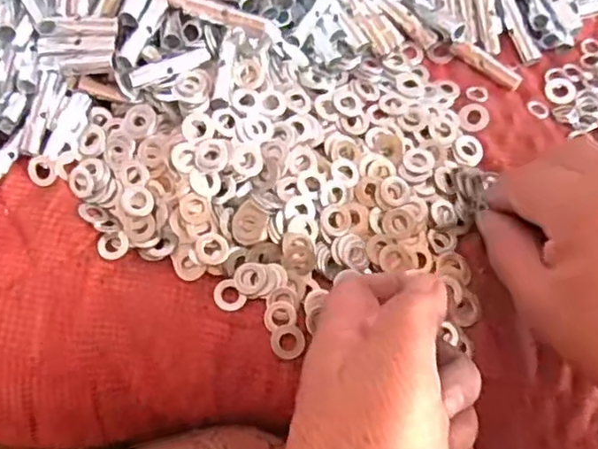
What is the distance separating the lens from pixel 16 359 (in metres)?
0.281

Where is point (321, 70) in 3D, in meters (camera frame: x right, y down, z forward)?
(0.012, -0.084, 0.352)

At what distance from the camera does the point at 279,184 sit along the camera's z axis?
0.315 m

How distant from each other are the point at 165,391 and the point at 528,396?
0.170 meters

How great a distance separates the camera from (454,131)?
1.149ft

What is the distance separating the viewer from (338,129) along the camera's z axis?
1.105 feet

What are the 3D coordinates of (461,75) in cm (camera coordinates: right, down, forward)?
(9.1, -8.4, 37.1)

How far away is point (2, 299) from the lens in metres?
0.282

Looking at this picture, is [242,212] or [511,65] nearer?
[242,212]

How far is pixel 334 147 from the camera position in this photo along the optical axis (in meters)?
0.330

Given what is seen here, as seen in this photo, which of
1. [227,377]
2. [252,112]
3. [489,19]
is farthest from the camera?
[489,19]

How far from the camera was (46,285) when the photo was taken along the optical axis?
288mm

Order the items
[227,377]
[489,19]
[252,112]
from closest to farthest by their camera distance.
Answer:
[227,377] → [252,112] → [489,19]

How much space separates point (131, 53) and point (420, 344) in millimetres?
194

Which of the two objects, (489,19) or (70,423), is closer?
(70,423)

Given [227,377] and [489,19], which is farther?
[489,19]

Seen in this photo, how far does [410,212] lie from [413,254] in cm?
2.1

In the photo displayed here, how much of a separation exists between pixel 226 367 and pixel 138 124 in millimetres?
128

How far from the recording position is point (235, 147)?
311mm

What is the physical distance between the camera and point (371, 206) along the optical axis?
1.065ft

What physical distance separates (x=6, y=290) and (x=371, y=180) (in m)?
0.188

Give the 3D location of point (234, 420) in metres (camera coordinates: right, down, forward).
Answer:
(-0.030, 0.093, 0.294)

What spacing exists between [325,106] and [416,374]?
0.170 meters
